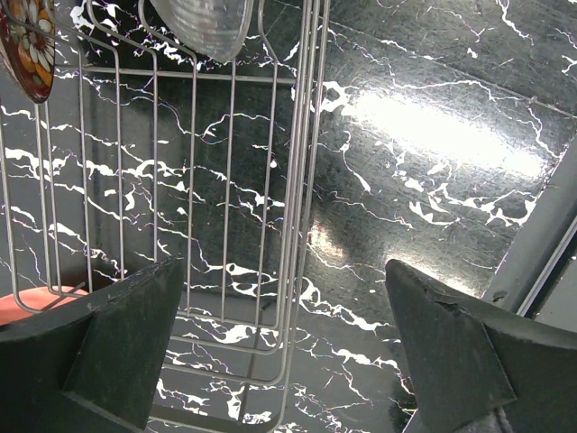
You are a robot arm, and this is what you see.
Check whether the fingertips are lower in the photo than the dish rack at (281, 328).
No.

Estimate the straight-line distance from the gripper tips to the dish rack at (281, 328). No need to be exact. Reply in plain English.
Measured at the fingertips, my distance to the dish rack is 18 cm.

